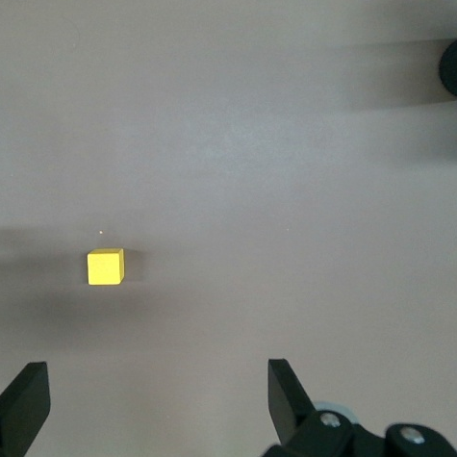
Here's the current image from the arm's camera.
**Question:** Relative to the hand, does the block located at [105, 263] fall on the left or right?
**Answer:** left

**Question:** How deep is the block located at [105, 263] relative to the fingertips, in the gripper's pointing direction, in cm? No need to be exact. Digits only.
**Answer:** 40

